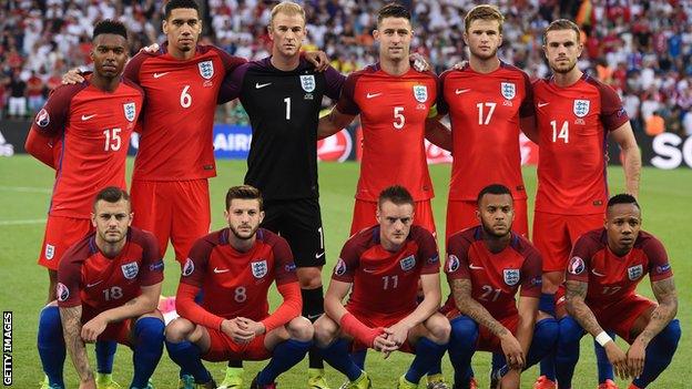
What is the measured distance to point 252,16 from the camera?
6228 cm

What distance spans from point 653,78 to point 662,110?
2.87 metres

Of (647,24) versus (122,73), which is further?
(647,24)

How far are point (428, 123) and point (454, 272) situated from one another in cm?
202

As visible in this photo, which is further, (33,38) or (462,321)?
(33,38)

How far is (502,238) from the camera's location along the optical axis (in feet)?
53.0

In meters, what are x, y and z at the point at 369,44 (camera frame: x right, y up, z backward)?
(0.56, 3.53, -61.12)

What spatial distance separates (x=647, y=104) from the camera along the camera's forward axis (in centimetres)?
5544

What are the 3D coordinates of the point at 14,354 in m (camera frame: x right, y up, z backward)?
(-2.36, -1.14, -18.50)

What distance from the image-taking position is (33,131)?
17141mm

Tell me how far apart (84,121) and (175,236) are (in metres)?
1.20

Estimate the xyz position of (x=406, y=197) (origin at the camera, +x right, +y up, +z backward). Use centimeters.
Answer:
(37, -2, -1598)

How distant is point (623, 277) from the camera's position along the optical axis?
16.2 meters

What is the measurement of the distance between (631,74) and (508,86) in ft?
136

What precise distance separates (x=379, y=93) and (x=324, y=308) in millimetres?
1472

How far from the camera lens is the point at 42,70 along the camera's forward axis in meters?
56.7

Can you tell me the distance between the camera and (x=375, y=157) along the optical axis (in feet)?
56.6

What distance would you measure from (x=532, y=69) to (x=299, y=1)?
7.40m

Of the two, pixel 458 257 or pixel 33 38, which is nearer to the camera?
pixel 458 257

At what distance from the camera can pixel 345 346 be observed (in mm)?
16266

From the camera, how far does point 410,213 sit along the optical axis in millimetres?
16000
